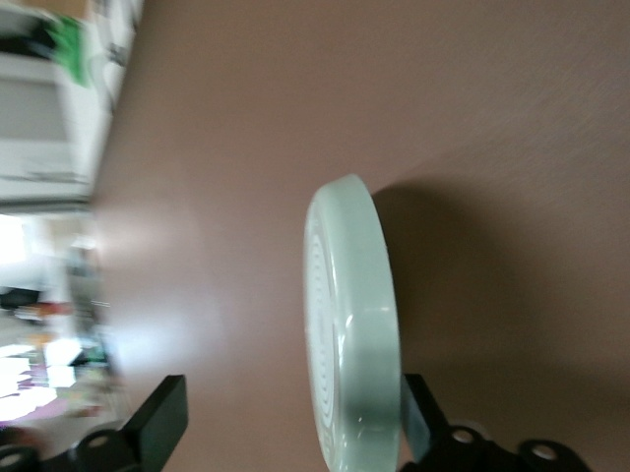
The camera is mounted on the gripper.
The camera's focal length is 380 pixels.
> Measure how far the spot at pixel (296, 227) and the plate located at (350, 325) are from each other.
20.5 centimetres
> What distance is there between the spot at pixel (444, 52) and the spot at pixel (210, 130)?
31.4 centimetres
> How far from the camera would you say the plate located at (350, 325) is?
14.9 centimetres
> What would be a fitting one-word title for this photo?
Robotics
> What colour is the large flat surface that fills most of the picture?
Brown
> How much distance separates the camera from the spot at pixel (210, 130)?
45.5 centimetres
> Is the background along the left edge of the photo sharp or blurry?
Blurry
